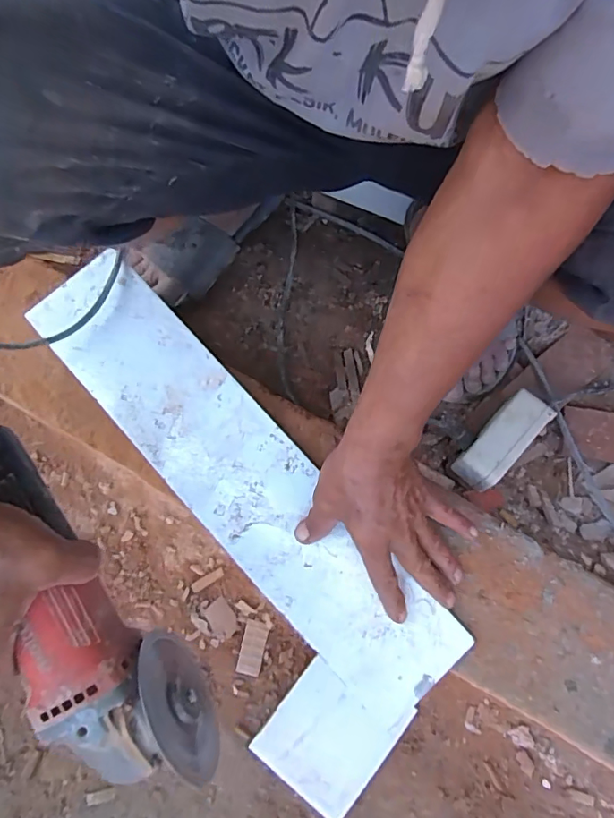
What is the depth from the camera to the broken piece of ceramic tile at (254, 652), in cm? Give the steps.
Edges: (258, 620), (246, 676)
Physical size parallel to the image plane ≈ 5.9 cm
Size in pixels = √((258 - 246)² + (676 - 620)²) = 57 px
Focal length ≈ 500 px
Distance = focal length · physical size / size in pixels = 500 · 5.9 / 57 = 51.8 cm
